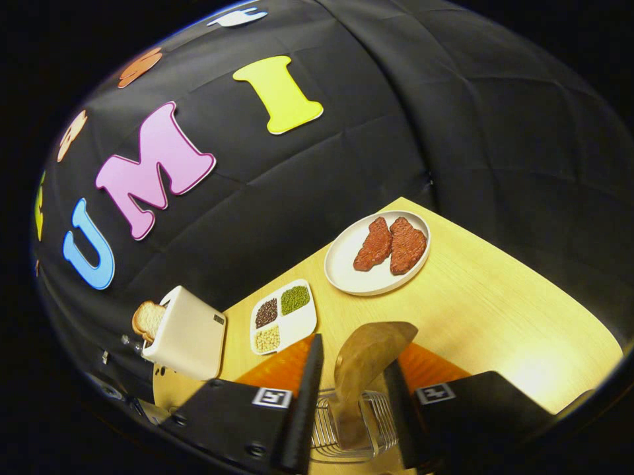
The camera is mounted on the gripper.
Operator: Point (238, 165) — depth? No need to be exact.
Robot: 50 centimeters.
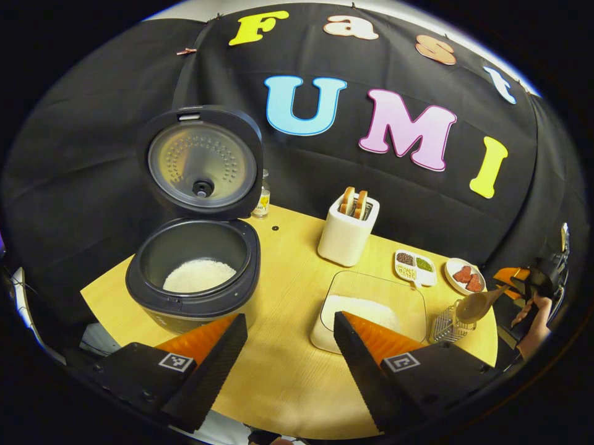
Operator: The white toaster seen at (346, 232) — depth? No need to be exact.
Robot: 48 centimeters.
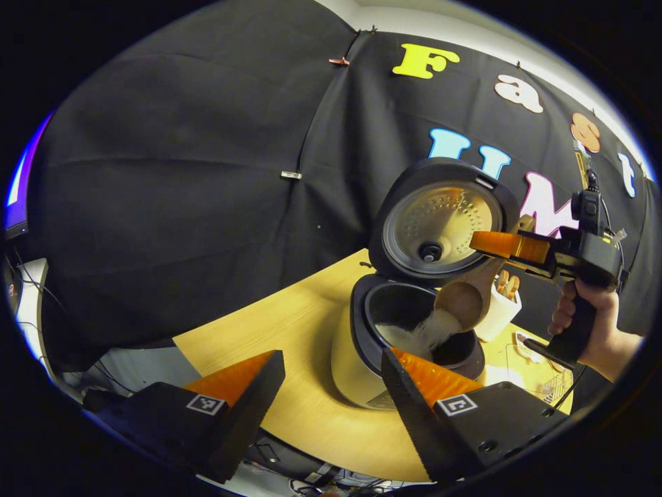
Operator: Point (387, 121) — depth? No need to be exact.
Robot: 76 centimeters.
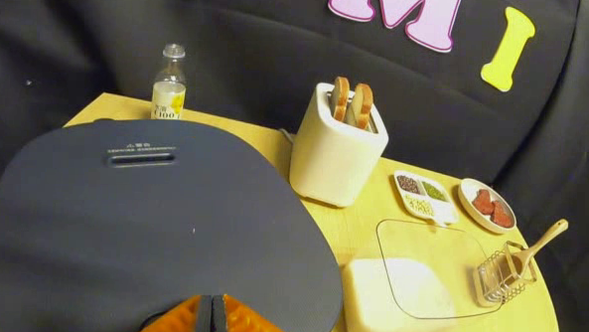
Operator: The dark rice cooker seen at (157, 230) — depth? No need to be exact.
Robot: 18 centimeters.
